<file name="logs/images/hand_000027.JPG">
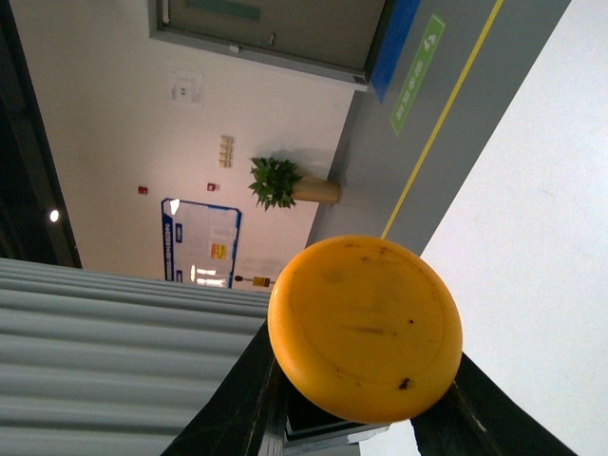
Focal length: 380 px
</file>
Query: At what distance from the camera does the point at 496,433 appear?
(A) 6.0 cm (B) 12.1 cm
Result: A
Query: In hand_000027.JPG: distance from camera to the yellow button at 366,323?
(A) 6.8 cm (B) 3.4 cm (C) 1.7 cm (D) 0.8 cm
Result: A
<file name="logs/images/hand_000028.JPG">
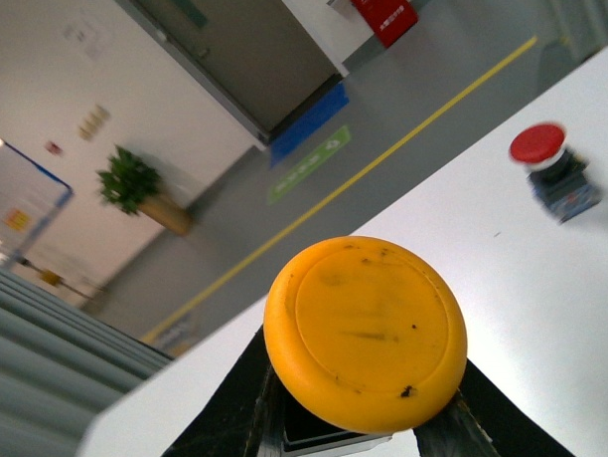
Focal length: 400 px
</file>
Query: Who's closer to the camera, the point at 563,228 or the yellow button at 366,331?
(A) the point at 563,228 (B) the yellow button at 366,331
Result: B
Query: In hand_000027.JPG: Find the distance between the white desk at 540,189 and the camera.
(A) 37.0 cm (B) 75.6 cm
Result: A
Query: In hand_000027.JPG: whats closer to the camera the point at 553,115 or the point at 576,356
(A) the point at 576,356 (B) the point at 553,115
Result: A
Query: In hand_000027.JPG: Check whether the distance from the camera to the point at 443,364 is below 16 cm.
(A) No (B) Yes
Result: B
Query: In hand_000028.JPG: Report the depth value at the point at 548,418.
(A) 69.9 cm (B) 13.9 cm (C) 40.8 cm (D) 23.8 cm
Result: D
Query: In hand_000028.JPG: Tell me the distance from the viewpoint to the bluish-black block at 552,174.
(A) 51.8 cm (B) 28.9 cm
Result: B
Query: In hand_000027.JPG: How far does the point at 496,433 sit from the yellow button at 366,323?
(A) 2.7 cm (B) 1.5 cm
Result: A
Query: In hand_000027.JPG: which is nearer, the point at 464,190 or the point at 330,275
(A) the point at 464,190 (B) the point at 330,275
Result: B
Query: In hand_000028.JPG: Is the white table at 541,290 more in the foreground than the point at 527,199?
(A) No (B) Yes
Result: B
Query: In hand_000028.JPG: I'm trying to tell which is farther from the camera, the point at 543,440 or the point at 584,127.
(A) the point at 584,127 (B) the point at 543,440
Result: A
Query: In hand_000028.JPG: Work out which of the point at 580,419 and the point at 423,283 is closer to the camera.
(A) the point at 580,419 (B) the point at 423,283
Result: B
